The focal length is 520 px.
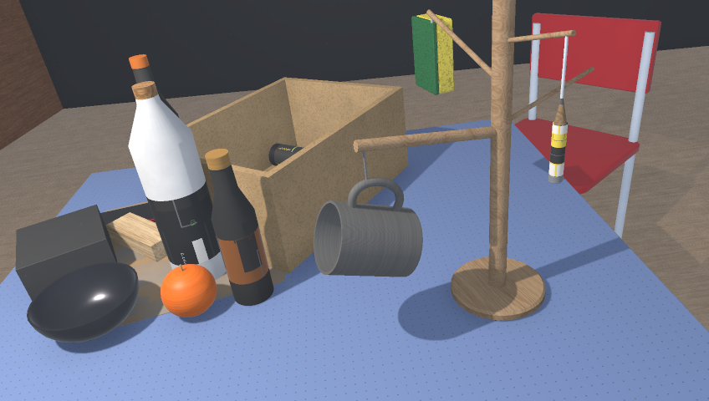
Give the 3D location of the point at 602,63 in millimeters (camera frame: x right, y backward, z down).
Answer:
(822, -1739, -456)

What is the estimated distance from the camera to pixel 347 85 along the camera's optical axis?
107.2 centimetres

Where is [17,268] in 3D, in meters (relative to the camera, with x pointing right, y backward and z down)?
(-0.512, -0.796, 0.103)

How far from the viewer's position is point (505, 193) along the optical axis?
64.4cm

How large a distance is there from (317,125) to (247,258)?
0.513 m

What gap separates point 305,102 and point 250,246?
51.8 cm

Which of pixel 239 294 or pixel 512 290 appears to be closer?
pixel 512 290

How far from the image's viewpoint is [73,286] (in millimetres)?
797

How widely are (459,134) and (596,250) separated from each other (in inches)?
13.67

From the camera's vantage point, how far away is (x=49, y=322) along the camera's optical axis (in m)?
0.750

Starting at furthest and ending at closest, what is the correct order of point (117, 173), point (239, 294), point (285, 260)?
point (117, 173) > point (285, 260) > point (239, 294)

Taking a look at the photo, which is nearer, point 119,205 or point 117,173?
point 119,205

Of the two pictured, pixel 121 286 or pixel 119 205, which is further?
pixel 119 205

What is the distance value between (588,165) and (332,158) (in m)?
1.109

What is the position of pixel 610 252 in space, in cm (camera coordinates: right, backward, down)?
(37.9, -77.6, 7.7)

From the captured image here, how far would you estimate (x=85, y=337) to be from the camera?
70.0 centimetres

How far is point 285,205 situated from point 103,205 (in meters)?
0.534

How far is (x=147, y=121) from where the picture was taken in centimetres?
70.5

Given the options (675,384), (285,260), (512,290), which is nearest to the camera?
(675,384)

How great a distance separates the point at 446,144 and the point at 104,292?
74.4 cm

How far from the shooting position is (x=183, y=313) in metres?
0.727

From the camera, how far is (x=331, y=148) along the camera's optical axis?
0.854 metres

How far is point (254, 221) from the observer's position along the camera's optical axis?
0.719 meters
